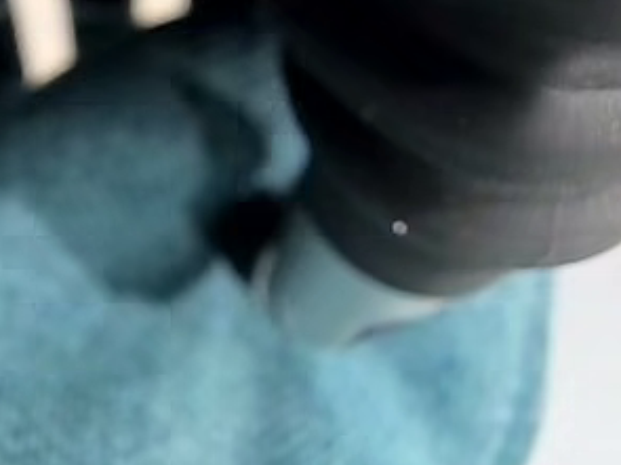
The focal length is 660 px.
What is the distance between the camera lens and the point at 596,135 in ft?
0.211

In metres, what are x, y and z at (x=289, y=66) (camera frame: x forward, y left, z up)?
(0.077, 0.003, 0.019)

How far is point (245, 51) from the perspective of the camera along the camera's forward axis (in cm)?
10.2

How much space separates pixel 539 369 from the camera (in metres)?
0.132

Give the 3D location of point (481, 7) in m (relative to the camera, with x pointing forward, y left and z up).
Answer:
(0.060, -0.014, 0.019)

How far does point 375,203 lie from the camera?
0.067 metres

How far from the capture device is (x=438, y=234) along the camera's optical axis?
6.6 cm

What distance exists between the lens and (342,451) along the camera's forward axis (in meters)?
0.095

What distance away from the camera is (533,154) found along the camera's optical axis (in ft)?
0.207

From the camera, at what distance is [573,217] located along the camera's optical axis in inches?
2.70

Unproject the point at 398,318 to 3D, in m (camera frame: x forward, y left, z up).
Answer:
(0.081, -0.010, -0.010)

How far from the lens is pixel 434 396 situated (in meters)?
0.111
